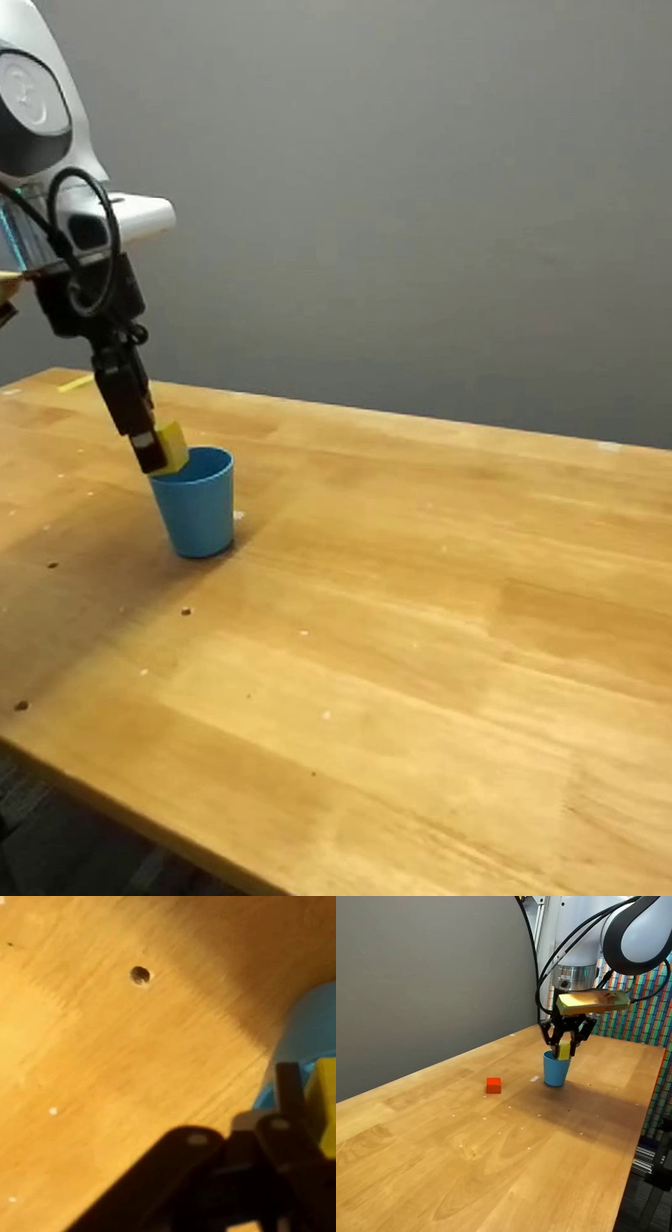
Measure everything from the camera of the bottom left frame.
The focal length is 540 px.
Prompt: How far is the spot at (290, 1149) from me, looking through this camera? (in centimetres) Answer in a sentence.
Response: From the lens, the spot at (290, 1149) is about 11.1 centimeters away.

Prompt: Along the viewing direction, how far away is the spot at (7, 1032)? (in centimetres) Answer in a sentence.
Response: The range from the camera to the spot at (7, 1032) is 29.4 centimeters.

Prompt: Which is further into the scene, the spot at (185, 1105) or the spot at (317, 991)? Answer in a sentence.
Response: As for the spot at (185, 1105) and the spot at (317, 991), the farther away is the spot at (185, 1105).

Prompt: From the camera's point of view, which is nearer: the spot at (56, 1128) or the spot at (196, 1188)? Answer in a sentence.
Response: Of the spot at (56, 1128) and the spot at (196, 1188), the shallower in depth is the spot at (196, 1188).

Prompt: Distance from the spot at (317, 991) to the spot at (7, 1032)? (in centimetres) Answer in a sentence.
Response: The distance from the spot at (7, 1032) to the spot at (317, 991) is 15.9 centimeters.

Prompt: I want to know how far the spot at (267, 1134) is from the camera. (in centimetres) Answer in a sentence.
Response: The camera depth at the spot at (267, 1134) is 11.9 centimeters.

Prompt: I want to know how far the spot at (56, 1128) is from the spot at (185, 1105). (in centimetres) Answer in a sentence.
Response: The Euclidean distance from the spot at (56, 1128) to the spot at (185, 1105) measures 7.9 centimeters.

